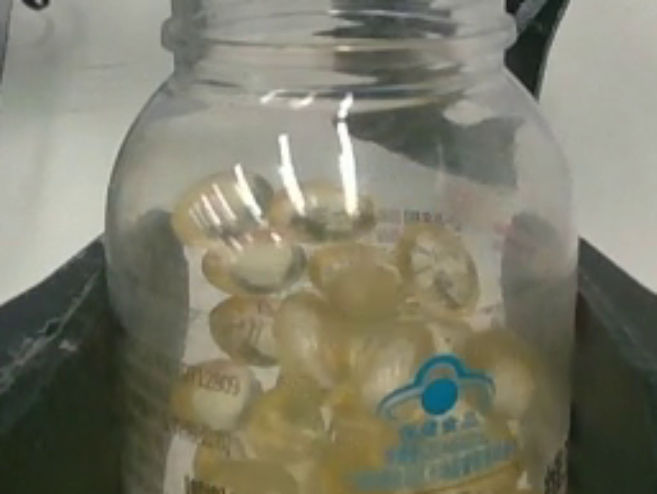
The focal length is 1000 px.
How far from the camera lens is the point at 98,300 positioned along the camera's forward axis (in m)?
0.108

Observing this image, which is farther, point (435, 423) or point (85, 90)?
point (85, 90)

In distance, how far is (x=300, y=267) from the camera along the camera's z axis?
88mm

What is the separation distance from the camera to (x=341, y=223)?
8.8cm

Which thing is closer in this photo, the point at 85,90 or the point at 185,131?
the point at 185,131

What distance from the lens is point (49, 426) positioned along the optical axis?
90mm

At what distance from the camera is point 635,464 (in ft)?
0.294

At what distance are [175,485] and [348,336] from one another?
0.078 ft

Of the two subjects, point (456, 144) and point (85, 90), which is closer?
point (456, 144)

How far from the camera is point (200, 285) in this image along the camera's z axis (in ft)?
0.298

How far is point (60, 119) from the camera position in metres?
0.596

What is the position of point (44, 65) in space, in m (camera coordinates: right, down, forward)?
(-0.181, -0.116, 0.630)

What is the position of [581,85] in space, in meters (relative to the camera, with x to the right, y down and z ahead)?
(0.163, -0.104, 0.630)

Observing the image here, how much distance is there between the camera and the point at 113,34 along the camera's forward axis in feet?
2.148

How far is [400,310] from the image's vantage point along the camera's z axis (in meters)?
0.089

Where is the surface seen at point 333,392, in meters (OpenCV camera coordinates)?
(0.000, 0.012, 0.089)

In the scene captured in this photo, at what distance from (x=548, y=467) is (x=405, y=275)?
0.028 m

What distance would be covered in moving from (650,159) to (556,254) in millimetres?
513

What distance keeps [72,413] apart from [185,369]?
0.49 inches

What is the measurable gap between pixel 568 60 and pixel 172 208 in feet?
1.952

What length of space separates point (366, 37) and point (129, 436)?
51 millimetres
